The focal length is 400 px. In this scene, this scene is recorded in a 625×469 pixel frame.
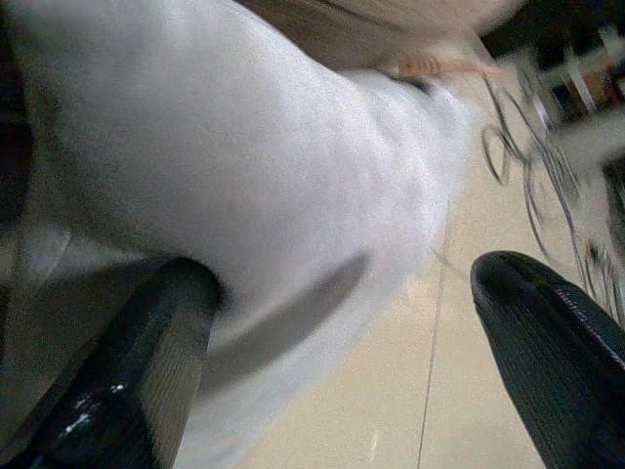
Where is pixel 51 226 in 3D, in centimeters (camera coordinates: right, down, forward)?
(-5.9, -0.2, 8.9)

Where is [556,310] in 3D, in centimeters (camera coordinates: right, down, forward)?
(4.3, 1.4, 7.2)

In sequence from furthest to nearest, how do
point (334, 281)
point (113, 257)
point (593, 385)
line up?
point (334, 281)
point (113, 257)
point (593, 385)

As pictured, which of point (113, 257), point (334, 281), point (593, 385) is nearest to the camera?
point (593, 385)

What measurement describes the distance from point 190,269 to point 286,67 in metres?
0.046

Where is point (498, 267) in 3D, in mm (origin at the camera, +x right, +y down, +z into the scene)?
(43, 8, 93)

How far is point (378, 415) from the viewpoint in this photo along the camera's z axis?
0.559m

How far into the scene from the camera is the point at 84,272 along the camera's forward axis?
9.2cm

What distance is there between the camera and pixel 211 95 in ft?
0.232

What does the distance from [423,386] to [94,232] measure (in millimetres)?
649

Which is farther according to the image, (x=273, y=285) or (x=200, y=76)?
(x=273, y=285)

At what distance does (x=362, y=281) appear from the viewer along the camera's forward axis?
0.152 meters

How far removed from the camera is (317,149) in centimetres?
9.2

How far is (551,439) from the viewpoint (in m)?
0.072

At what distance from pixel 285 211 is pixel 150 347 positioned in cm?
3.9

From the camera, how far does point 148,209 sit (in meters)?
0.078

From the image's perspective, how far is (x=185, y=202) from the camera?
3.05 inches

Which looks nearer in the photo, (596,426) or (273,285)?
(596,426)

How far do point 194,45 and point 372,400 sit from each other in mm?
564

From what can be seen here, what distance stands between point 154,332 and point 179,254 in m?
0.021

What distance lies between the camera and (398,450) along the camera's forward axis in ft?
1.900

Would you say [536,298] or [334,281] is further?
[334,281]
